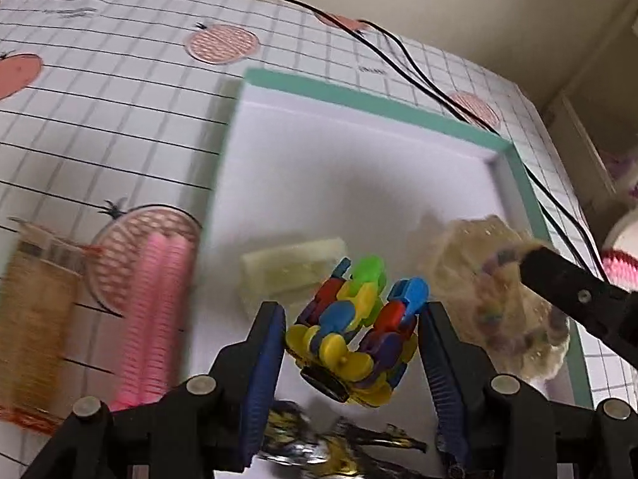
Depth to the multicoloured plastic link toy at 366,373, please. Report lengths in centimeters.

9.9 cm.

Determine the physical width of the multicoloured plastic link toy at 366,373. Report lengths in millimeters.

35 mm.

